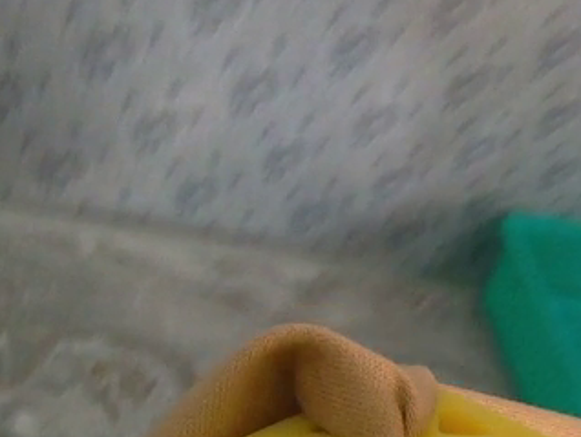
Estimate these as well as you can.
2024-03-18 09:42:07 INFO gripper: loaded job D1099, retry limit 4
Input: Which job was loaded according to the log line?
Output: D1099
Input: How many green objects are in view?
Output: One.
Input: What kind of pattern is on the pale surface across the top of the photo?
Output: Repeated blurry grey-blue motifs.
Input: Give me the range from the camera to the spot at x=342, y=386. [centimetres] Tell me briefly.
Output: Somewhere near 7.8 cm.
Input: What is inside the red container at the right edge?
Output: The object there is green, not red.
